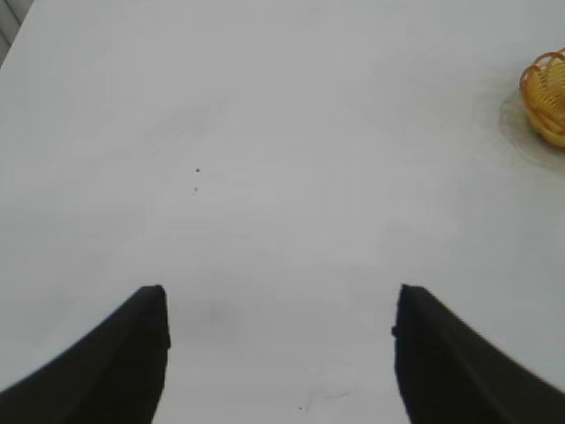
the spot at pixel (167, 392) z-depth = 328 millimetres
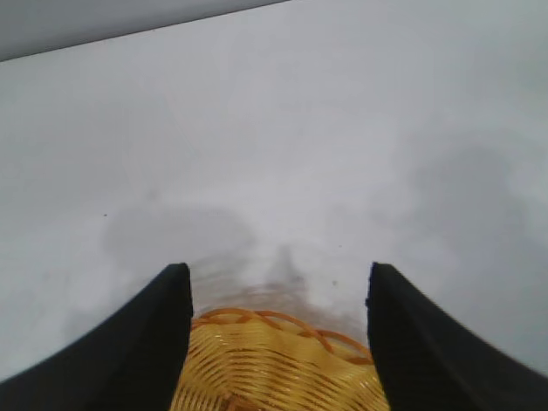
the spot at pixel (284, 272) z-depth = 276 millimetres
